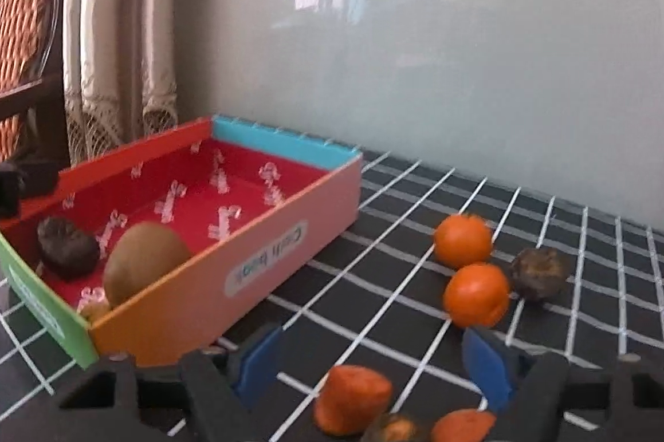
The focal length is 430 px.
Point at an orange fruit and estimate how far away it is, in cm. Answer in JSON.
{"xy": [461, 237], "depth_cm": 29.3}
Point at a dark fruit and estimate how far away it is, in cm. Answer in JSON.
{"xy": [537, 271], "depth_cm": 27.8}
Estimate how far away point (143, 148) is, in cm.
31.8
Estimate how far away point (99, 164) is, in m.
0.28
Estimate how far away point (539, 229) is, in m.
0.38
